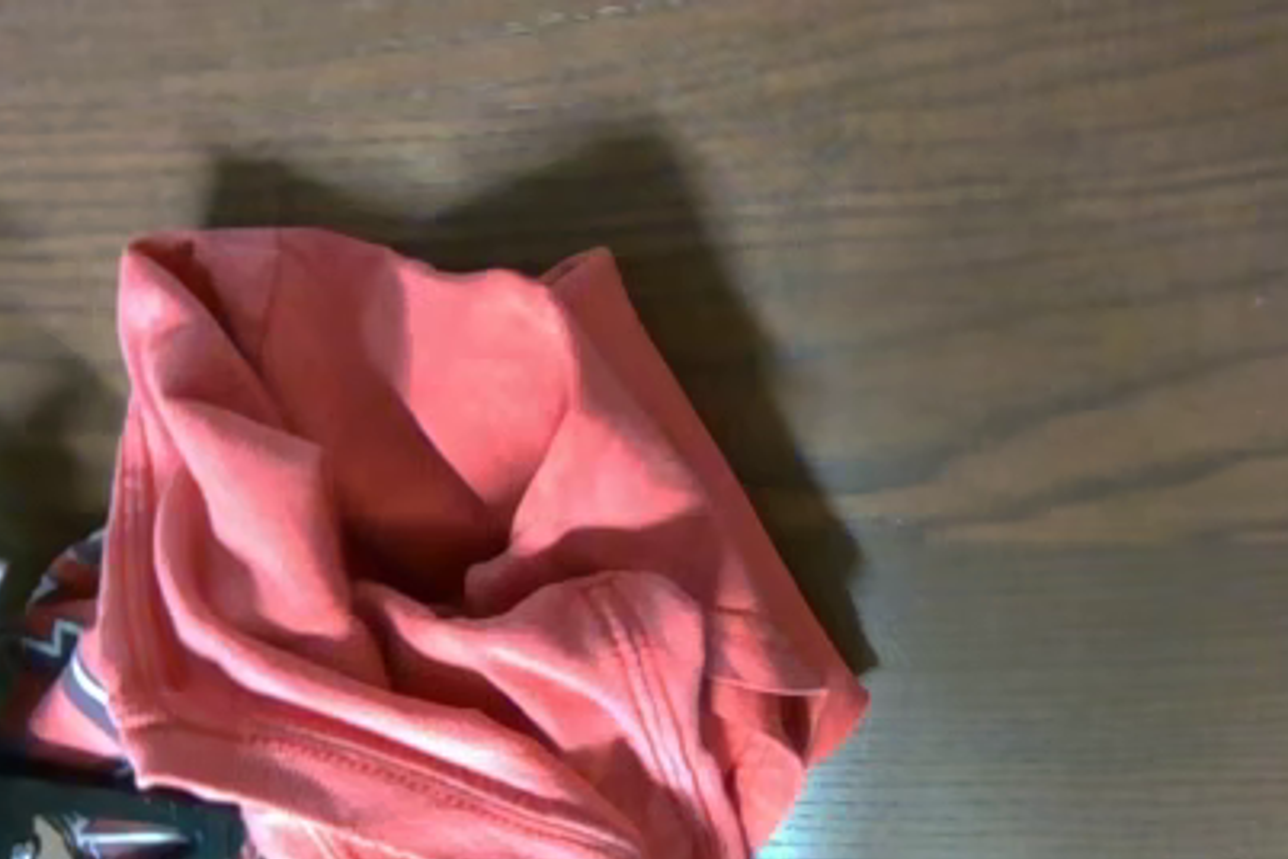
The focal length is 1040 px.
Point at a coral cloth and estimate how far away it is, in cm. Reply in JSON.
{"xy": [424, 623], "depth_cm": 25.2}
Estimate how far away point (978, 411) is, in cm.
26.7
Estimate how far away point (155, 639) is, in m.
0.24
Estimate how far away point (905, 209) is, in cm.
25.4
